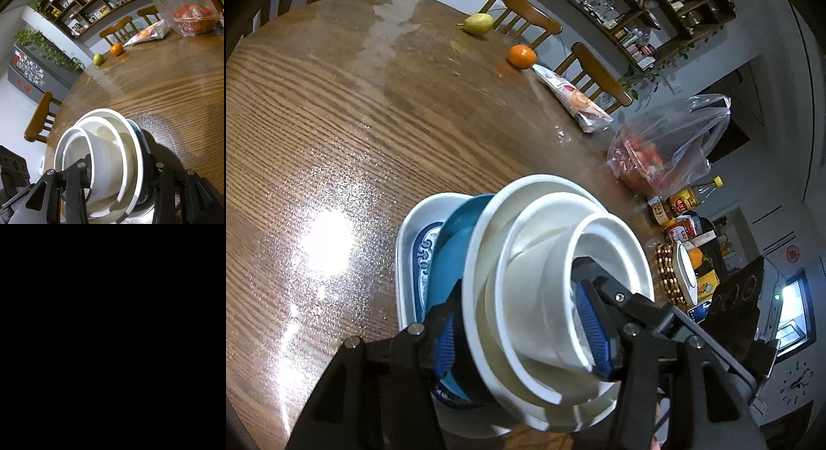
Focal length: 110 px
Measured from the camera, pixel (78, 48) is 122.2cm away.
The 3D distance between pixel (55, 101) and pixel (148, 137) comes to 79.1cm.
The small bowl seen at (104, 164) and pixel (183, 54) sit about 27.8cm from each other.
